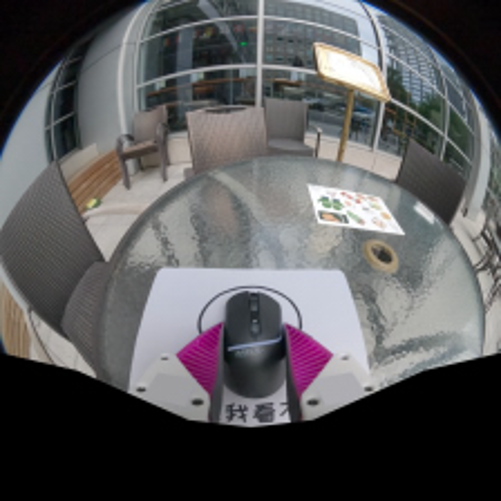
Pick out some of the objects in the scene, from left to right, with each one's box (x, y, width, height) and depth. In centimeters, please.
brown wicker chair: [116, 105, 54, 85], 198.6 cm
white paper sheet: [130, 268, 239, 119], 23.2 cm
brown wicker chair: [186, 105, 82, 72], 103.2 cm
brown wicker chair: [264, 98, 58, 59], 192.8 cm
sticker sheet: [309, 186, 96, 49], 37.9 cm

